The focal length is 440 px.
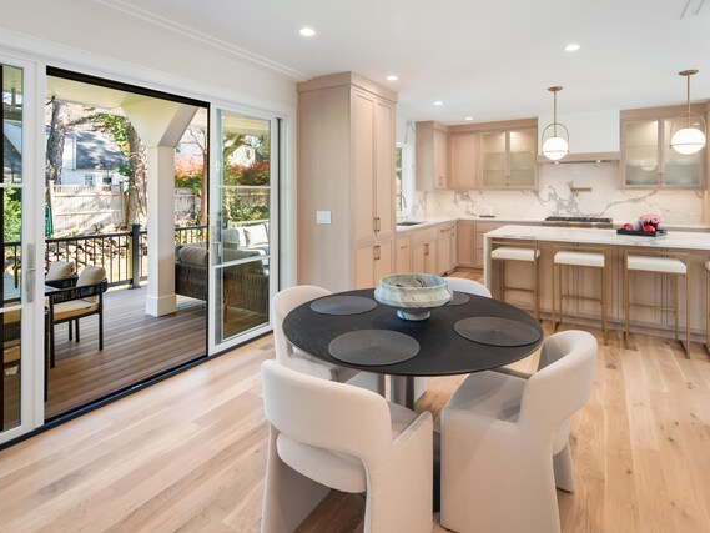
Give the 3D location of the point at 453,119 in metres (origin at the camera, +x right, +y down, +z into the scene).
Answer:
(1.54, -2.30, 6.87)

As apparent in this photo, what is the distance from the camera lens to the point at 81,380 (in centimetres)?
327

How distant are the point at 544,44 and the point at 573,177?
13.1 ft

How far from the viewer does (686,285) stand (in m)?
3.76

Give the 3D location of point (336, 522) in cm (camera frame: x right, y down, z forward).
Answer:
(-8, 106, 184)

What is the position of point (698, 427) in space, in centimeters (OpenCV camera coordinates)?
(198, 93, 249)

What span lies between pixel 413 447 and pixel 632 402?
2.10m

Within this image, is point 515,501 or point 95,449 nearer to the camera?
point 515,501

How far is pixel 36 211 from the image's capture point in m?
2.50

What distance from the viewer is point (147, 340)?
4217mm

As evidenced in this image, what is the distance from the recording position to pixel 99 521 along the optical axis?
1.86 metres

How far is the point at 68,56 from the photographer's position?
8.44 feet

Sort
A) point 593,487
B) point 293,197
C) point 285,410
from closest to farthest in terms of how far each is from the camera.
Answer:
point 285,410 → point 593,487 → point 293,197

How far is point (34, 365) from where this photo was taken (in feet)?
8.30

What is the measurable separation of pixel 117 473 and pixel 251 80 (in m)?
3.12

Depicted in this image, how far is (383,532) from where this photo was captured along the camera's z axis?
1415mm

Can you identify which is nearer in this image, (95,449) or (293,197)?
(95,449)

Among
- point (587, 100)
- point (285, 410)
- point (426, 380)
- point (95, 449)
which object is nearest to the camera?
point (285, 410)

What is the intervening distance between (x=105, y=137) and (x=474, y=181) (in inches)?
248

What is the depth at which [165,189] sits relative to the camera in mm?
5024

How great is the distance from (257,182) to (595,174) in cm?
534

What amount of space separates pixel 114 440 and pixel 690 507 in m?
2.83

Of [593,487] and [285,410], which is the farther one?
[593,487]
